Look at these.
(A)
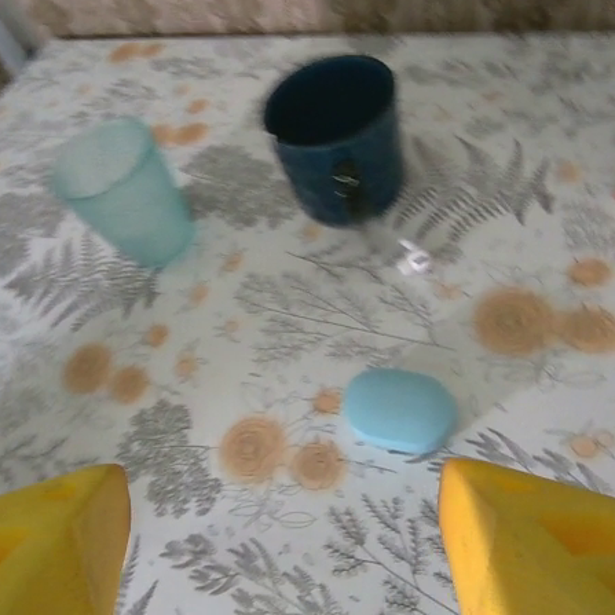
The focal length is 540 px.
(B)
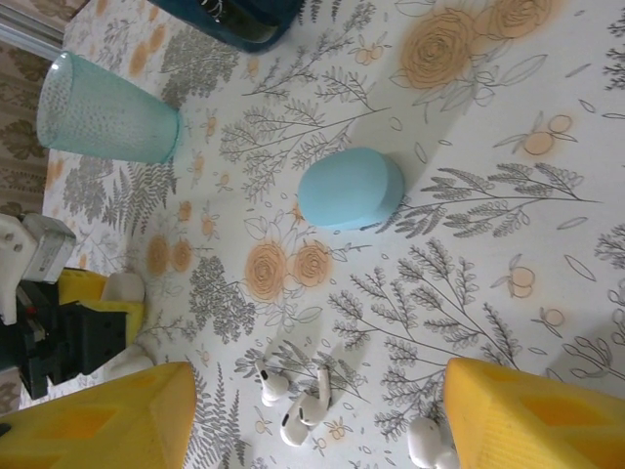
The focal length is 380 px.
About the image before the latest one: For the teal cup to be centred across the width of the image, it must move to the right.
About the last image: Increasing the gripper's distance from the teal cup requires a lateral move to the right.
